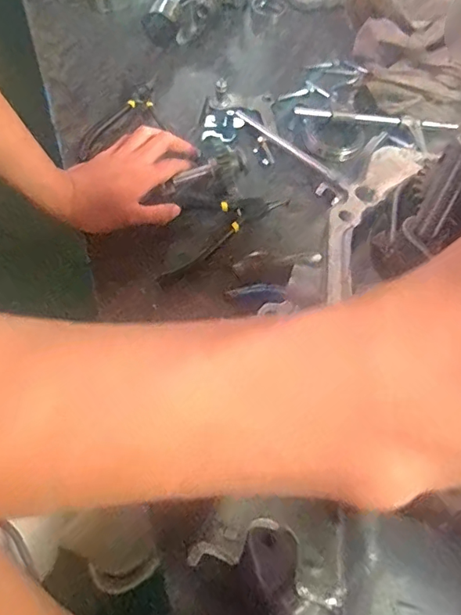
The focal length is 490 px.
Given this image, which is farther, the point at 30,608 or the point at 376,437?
the point at 30,608

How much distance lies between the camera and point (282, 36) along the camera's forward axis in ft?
2.162

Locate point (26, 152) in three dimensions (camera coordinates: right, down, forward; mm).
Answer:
(-176, -134, 406)

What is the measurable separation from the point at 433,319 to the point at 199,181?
0.420m

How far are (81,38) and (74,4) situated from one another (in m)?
0.064

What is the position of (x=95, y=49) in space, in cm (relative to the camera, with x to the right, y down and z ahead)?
(-17.9, -34.3, 61.2)

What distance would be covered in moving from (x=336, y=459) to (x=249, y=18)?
0.714 meters

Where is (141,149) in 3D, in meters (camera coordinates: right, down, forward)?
(-0.094, -0.167, 0.495)

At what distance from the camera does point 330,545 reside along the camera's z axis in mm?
195

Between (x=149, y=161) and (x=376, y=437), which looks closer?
(x=376, y=437)

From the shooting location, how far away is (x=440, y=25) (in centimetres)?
61.6

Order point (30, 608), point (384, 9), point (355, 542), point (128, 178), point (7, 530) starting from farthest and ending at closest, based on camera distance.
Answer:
1. point (384, 9)
2. point (128, 178)
3. point (7, 530)
4. point (30, 608)
5. point (355, 542)

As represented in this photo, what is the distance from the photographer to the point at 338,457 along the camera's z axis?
0.431ft

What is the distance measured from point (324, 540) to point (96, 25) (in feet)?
2.222

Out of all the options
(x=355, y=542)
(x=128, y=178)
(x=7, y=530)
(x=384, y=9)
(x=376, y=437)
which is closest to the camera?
(x=376, y=437)

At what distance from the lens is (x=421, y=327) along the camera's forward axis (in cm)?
12.5

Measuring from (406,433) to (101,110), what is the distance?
55.2 centimetres

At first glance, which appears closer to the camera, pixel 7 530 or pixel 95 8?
pixel 7 530

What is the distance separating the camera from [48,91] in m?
0.573

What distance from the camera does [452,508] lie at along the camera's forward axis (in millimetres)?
197

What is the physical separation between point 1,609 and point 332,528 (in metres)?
0.210

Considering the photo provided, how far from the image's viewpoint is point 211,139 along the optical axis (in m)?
0.548

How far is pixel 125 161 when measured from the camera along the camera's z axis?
0.490m
